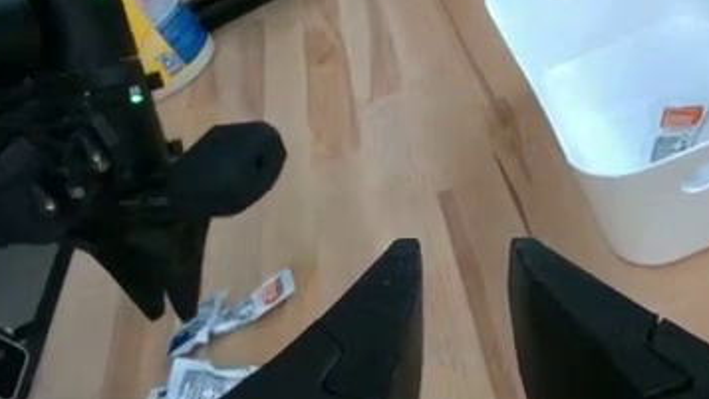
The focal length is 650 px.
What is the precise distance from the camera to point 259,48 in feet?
2.235

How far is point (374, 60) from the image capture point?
0.558 metres

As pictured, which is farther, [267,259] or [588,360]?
[267,259]

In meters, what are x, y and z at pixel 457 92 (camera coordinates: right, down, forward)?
(0.078, -0.081, 0.476)

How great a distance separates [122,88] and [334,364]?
0.314 m

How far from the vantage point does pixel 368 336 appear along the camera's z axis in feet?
0.237

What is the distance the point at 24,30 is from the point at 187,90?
37.1 cm

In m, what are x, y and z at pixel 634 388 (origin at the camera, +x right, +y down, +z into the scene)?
(0.026, 0.018, 0.060)

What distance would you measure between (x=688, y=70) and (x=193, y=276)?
12.79 inches

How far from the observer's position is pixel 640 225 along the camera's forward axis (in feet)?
0.923

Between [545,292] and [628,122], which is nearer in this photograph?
[545,292]

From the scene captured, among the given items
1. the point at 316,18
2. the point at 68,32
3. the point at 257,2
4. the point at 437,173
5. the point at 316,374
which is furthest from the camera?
the point at 257,2

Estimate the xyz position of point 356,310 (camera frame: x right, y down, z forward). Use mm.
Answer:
(0, 13, 79)

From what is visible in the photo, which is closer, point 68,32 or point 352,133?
point 68,32

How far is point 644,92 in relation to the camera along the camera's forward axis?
38.2 cm

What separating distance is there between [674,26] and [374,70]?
0.242 metres

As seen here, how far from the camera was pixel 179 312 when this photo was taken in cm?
40.1

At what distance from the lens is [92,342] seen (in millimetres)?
484

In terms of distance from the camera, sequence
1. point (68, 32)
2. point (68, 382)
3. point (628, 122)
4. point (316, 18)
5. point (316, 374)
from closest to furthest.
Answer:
point (316, 374)
point (68, 32)
point (628, 122)
point (68, 382)
point (316, 18)

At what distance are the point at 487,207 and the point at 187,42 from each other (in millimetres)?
422

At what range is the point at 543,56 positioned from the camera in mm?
425

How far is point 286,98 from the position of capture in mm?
586

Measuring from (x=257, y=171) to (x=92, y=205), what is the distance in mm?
85
